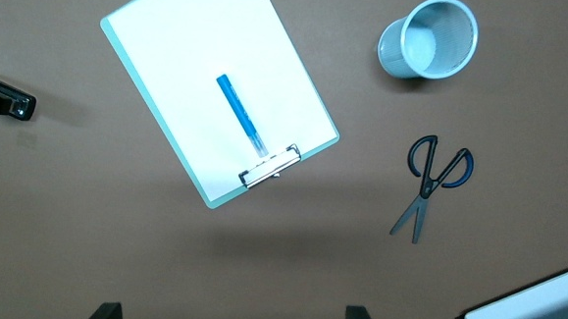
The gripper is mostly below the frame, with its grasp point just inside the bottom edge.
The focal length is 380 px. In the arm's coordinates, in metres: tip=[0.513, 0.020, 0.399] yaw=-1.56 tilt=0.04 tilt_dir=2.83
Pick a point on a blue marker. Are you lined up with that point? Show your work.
Blue marker: at (226, 86)
Going straight down, the gripper lands at: (255, 176)
Error right in the image ~ -0.040 m
Error up in the image ~ 0.127 m
Image right, in the arm's axes = (cos(yaw), sin(yaw)) = (cos(-1.56), sin(-1.56)) = (0.011, -1.000)
Image up, in the arm's axes = (-sin(yaw), cos(yaw)) = (1.000, 0.011)
Move = error right * image right + error up * image up = -0.040 * (0.011, -1.000) + 0.127 * (1.000, 0.011) = (0.127, 0.041) m
New position = tip + move = (0.513, 0.020) + (0.127, 0.041) = (0.640, 0.061) m
Distance to move = sqrt(0.127**2 + 0.041**2) = 0.133 m
Lined up (within 0.02 m)? 0.133 >= 0.02, so no
